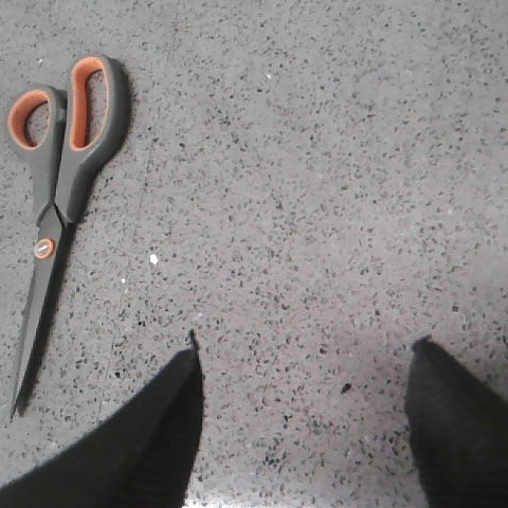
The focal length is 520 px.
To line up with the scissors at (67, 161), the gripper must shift left.
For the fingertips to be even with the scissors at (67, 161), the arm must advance 18.2 cm.
